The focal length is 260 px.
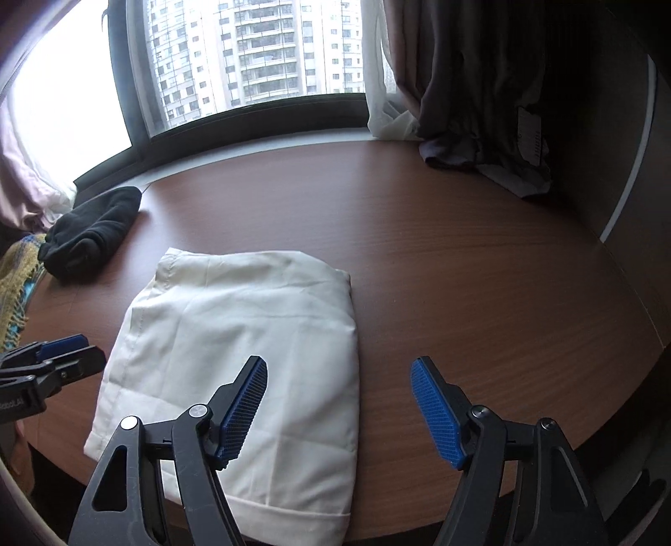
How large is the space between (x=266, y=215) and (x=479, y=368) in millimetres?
308

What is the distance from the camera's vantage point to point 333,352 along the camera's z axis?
0.601ft

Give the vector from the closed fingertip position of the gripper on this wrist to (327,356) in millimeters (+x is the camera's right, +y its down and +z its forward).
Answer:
(-9, 12, 51)

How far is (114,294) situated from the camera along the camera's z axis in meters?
0.250

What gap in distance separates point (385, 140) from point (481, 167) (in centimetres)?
23.1

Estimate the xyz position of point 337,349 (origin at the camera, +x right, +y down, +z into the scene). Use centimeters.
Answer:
(0.0, 4.4, 18.5)

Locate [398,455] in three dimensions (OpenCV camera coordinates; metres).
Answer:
(0.042, 0.118, 0.153)

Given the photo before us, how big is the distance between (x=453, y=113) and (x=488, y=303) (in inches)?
15.73

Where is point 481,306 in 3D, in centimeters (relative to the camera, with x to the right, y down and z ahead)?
(14.1, 1.8, 23.0)

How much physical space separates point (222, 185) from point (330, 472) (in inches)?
17.66

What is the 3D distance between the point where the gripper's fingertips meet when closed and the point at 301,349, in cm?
5.9

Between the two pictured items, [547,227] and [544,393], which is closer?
[544,393]

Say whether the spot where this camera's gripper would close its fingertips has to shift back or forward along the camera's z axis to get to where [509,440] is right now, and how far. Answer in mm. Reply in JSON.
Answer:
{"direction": "back", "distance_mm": 67}

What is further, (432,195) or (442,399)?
(432,195)

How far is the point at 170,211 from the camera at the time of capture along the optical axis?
0.366 m

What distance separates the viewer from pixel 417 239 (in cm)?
29.4

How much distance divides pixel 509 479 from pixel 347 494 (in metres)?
0.128

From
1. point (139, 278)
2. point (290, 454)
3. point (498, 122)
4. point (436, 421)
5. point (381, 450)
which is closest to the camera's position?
point (436, 421)

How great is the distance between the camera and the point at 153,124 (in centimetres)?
49.9

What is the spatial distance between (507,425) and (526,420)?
0.143 meters

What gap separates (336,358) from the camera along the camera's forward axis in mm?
180

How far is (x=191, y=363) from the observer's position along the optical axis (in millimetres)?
171

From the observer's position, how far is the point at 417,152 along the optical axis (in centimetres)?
48.2

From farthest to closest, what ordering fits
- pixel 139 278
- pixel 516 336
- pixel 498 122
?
pixel 498 122 → pixel 139 278 → pixel 516 336

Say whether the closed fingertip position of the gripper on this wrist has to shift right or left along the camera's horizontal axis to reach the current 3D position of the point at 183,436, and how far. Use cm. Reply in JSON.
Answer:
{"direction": "left", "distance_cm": 4.7}

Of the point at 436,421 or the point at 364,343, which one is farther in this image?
the point at 364,343

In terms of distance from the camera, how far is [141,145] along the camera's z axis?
0.502 metres
